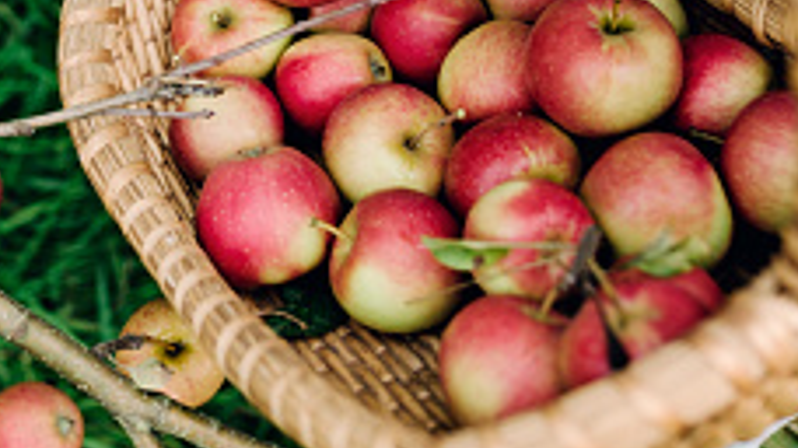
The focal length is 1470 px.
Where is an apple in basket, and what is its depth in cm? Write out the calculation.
Location: (603, 61)
Opposite edges: (530, 47), (680, 78)
Apparent span = √((680 - 530)² + (78 - 47)²) = 153 px
Actual span ≈ 6.7 cm
Depth = focal length × actual span / apparent span = 1470 × 6.7 / 153 = 64.4 cm
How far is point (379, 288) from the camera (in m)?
0.627
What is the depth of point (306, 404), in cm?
55.6
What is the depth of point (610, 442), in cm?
49.2
